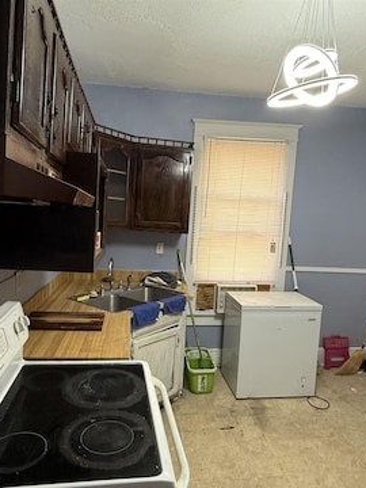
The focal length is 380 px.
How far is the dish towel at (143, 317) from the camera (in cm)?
247.7
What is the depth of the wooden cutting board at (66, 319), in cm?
194.8
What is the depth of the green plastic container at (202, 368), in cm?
312.5
